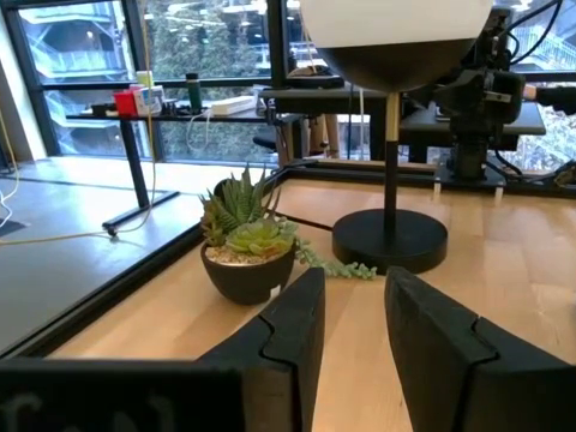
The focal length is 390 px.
What is the distance between the camera and the surface at 373,123?
(a) 736 millimeters
(b) 1057 millimeters
(c) 1519 millimeters
(b)
Q: distance between the surface at 271,159 and the surface at 373,123?
(a) 2528 millimeters
(b) 1634 millimeters
(c) 1056 millimeters
(d) 3910 millimeters
(a)
Say the depth of the surface at 17,157.
(a) 2773 millimeters
(b) 1725 millimeters
(c) 4459 millimeters
(c)
How far is the surface at 271,159 from where the picture was taken?
(a) 23304 millimeters
(b) 3544 millimeters
(c) 6639 millimeters
(d) 12439 millimeters
(b)
